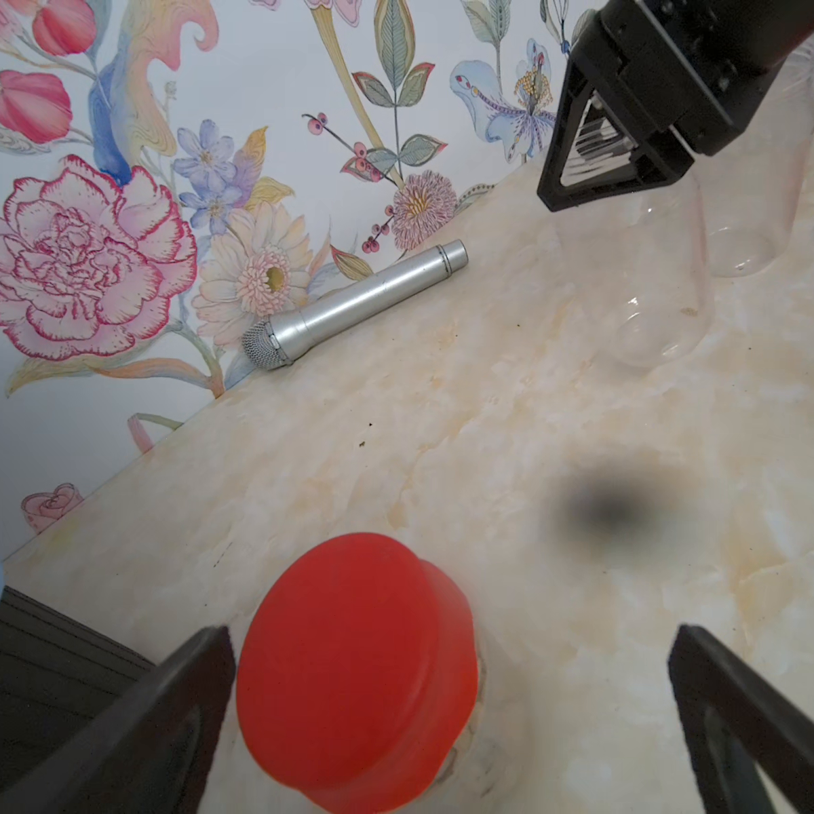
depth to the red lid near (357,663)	0.13 m
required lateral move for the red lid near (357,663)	Left
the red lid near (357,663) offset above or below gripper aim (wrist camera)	Down 0.03 m
